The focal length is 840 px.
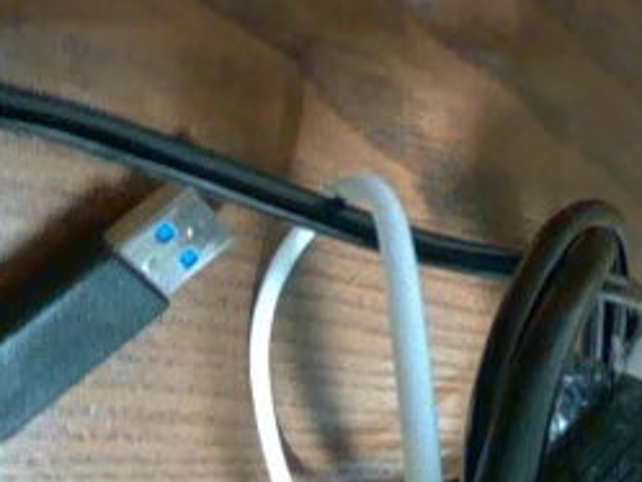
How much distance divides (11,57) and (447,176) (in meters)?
0.070

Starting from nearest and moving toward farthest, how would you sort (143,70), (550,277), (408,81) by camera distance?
(550,277)
(143,70)
(408,81)

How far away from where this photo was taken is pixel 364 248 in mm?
138

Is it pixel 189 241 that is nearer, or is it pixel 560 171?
pixel 189 241

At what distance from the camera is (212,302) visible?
0.129 meters

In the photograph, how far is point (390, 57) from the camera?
123mm

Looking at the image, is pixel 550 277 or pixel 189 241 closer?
pixel 550 277

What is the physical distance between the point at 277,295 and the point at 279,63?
0.124 ft

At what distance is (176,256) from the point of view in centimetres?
11.8

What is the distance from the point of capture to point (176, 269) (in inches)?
4.68

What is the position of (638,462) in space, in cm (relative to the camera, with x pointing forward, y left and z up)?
(8.2, -3.3, -2.3)

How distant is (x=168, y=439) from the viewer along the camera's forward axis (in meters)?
0.138

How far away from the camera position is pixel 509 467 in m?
0.072

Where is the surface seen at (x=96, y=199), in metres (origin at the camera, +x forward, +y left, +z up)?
(0.112, 0.027, 0.005)

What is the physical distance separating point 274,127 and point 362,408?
63mm

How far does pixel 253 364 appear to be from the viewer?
0.139 meters

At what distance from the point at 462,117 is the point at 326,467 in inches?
2.84

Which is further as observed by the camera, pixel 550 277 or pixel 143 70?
pixel 143 70

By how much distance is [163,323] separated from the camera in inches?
4.96

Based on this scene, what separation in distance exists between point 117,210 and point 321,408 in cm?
5.8

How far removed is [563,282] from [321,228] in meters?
0.053

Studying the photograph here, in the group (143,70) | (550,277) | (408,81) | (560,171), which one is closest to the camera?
(550,277)

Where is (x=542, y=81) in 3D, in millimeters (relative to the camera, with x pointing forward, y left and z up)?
(141, -38, 28)
